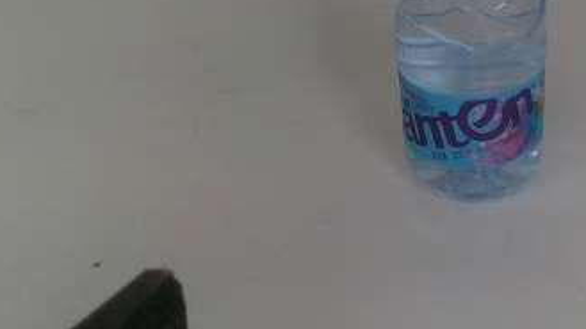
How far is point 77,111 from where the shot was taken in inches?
18.97

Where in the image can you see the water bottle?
[472,9]

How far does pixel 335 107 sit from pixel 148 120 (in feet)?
0.347

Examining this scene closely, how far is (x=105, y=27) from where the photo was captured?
0.569 m

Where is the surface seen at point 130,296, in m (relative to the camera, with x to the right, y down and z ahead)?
(-0.021, 0.017, 0.108)

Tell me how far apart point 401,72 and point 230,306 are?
0.400 feet

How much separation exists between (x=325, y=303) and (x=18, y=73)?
0.293 meters

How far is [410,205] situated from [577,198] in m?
0.076

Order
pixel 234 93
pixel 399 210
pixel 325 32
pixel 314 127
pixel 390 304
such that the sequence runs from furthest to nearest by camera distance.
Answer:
pixel 325 32, pixel 234 93, pixel 314 127, pixel 399 210, pixel 390 304

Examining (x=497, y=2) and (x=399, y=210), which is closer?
(x=497, y=2)

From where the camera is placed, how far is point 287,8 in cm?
56.0

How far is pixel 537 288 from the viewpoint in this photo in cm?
32.0

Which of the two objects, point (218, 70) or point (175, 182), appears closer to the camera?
point (175, 182)

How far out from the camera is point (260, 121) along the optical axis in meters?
0.447

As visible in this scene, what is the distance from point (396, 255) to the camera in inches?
13.72

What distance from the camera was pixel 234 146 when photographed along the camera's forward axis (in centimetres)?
43.0

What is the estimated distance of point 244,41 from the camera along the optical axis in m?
0.526

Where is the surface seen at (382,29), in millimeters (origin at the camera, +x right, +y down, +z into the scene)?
(57, -88, 515)
